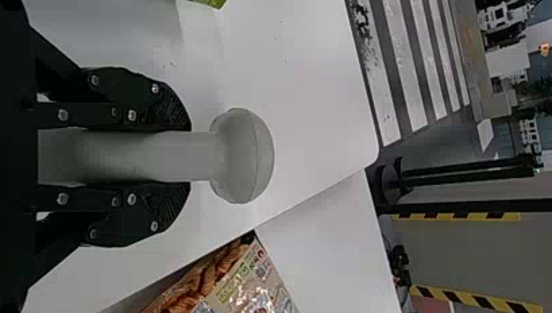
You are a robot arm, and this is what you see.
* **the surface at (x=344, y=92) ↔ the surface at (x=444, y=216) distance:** 1900 mm
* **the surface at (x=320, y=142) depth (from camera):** 421 mm
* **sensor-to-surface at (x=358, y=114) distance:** 507 mm
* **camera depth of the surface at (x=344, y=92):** 481 mm
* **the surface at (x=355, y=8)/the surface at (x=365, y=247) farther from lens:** the surface at (x=355, y=8)
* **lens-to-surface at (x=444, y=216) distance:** 1980 mm
